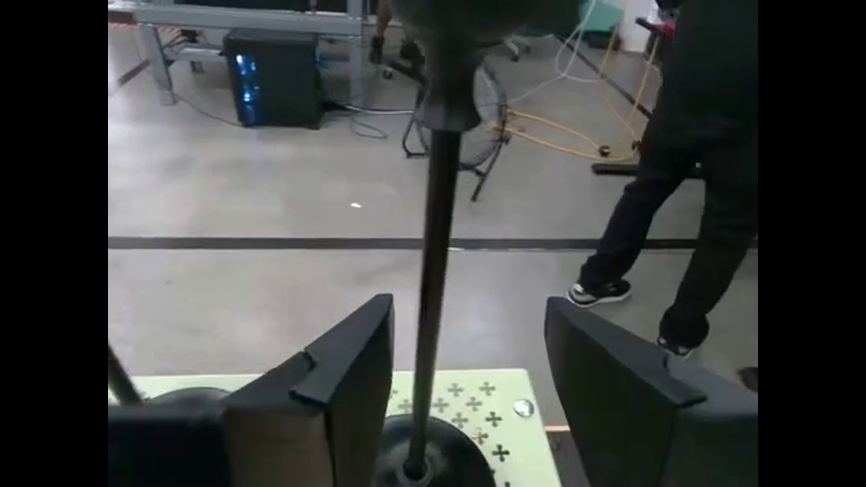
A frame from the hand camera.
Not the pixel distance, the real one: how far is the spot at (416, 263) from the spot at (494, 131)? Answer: 0.72m
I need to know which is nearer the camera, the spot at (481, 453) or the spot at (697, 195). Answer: The spot at (481, 453)
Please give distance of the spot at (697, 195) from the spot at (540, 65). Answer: 2.04m
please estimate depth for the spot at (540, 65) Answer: 3.84m
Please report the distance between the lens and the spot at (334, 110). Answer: 2.80m
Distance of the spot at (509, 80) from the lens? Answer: 3.51m
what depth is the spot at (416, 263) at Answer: 1.75m
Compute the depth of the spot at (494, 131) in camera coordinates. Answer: 1.99m
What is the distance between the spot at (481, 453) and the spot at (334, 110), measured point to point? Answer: 2.85m
